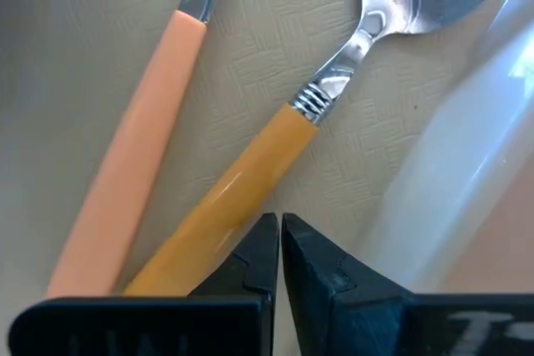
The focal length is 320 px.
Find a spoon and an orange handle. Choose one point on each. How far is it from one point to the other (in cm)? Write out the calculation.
Spoon: at (194, 251), depth ≈ 11.3 cm
Orange handle: at (89, 267), depth ≈ 10.7 cm
Gap across the image ≈ 3.4 cm
Depth gap = 11.3 - 10.7 = 0.6 cm
Straight-line distance = √(gap across the image² + depth gap²) = √(3.4² + 0.6²) = 3.5 cm
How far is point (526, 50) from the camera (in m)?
0.11
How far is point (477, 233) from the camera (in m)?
0.13
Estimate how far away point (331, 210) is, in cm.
12.3
